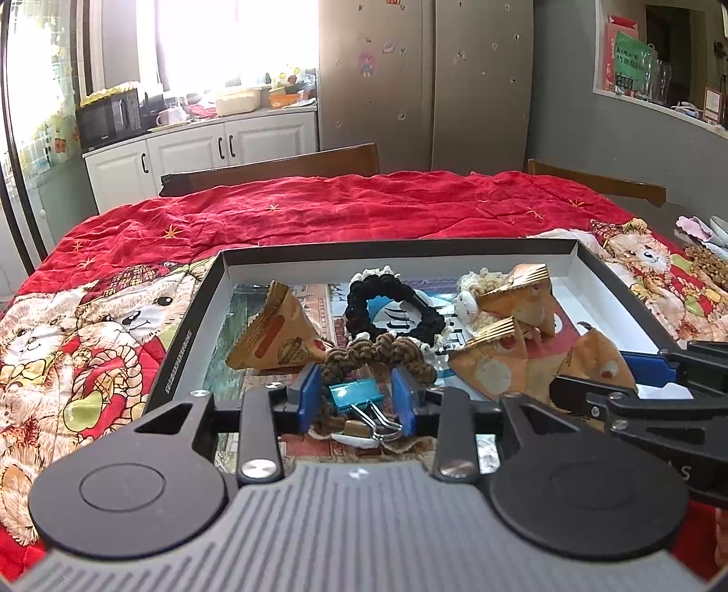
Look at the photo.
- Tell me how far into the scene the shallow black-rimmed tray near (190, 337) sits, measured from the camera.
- The camera is 19.0 cm from the shallow black-rimmed tray near (190, 337).
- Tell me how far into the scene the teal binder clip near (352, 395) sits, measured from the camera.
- The camera is 16.6 cm from the teal binder clip near (352, 395).
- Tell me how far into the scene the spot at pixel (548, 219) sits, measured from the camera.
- The camera is 39.3 cm from the spot at pixel (548, 219).
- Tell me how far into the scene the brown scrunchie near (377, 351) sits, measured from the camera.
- The camera is 17.8 cm from the brown scrunchie near (377, 351).
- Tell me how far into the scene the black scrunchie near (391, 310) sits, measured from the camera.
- The camera is 22.4 cm from the black scrunchie near (391, 310).
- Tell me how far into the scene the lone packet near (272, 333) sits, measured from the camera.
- The camera is 18.1 cm from the lone packet near (272, 333).
